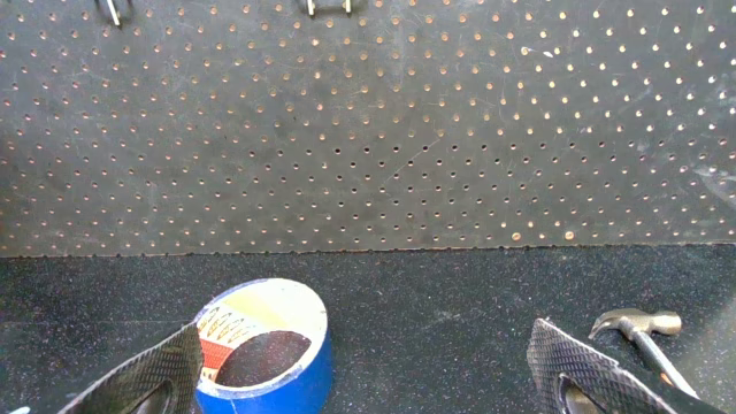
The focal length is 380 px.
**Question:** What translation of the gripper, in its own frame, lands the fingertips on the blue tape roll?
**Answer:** 2 inches to the left, then 4 inches down, then 2 inches forward

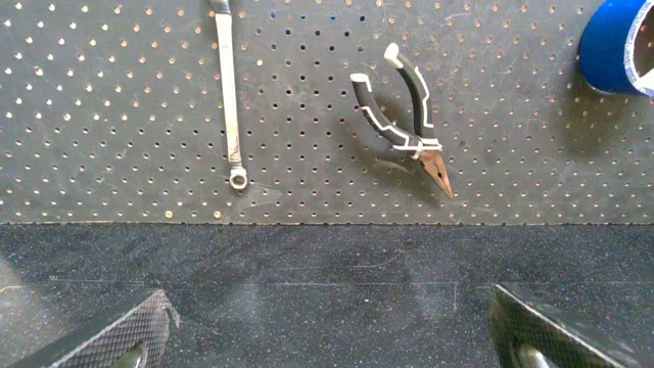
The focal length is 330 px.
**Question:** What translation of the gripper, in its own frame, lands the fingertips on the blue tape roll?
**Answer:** 9 inches to the right, then 2 inches up, then 10 inches forward

